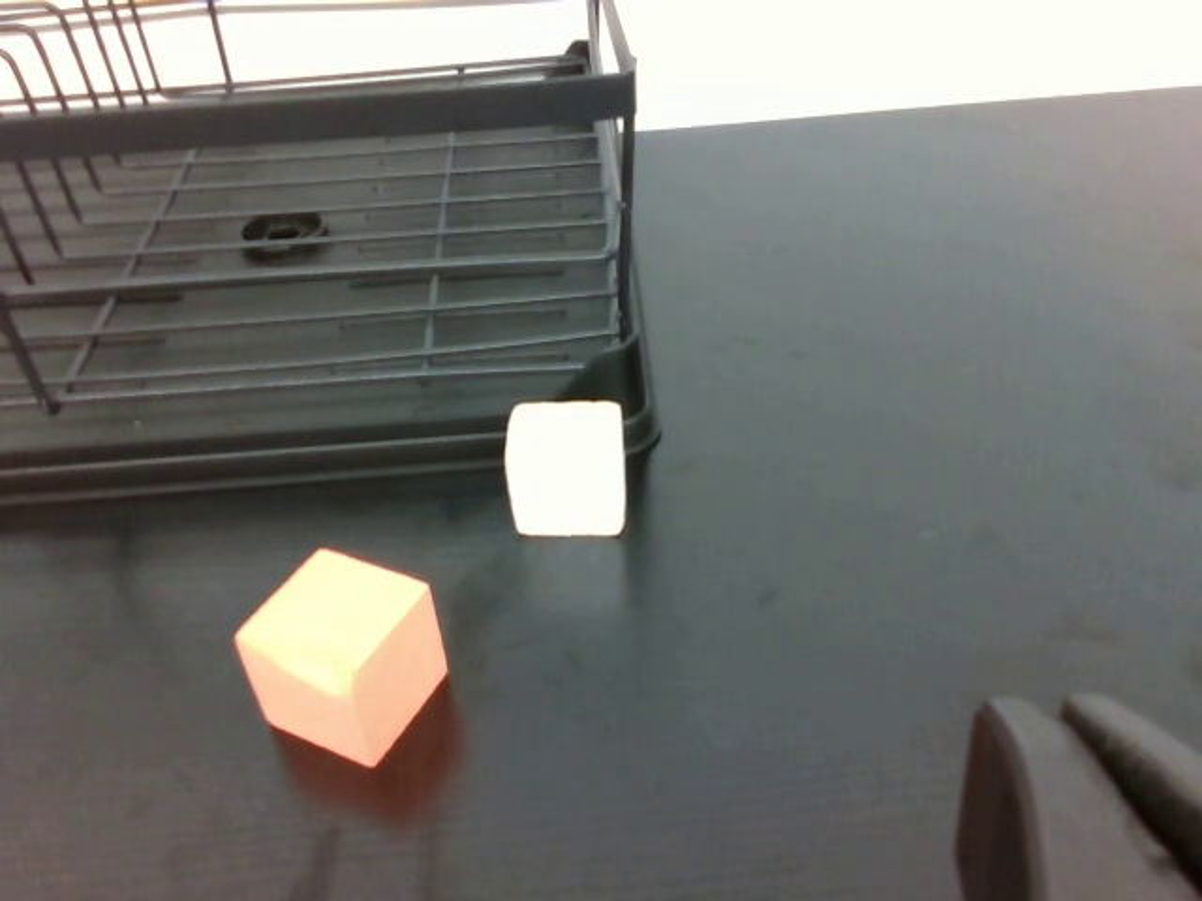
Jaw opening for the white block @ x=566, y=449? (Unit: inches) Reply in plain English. The breadth of the white block @ x=566, y=449 is about 1.5 inches.
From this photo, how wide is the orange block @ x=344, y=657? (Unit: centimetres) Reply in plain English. Edge to edge, the orange block @ x=344, y=657 spans 5.3 centimetres.
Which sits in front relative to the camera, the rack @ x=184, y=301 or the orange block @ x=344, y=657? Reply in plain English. Between the rack @ x=184, y=301 and the orange block @ x=344, y=657, the one that comes first in depth is the orange block.
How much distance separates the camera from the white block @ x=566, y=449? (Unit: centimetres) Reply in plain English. The depth of the white block @ x=566, y=449 is 37.1 centimetres.
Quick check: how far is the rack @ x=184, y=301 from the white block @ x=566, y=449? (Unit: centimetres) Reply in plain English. A straight line from the rack @ x=184, y=301 to the white block @ x=566, y=449 would be 21.7 centimetres long.
